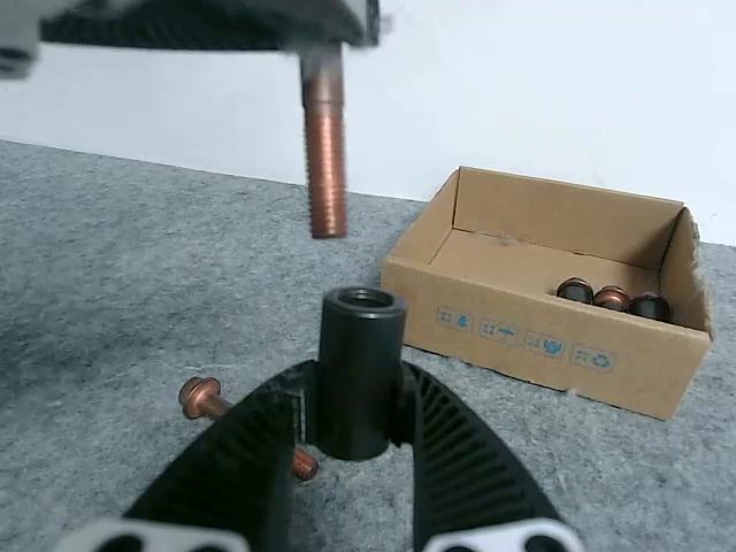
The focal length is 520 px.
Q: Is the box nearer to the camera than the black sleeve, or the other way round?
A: black sleeve
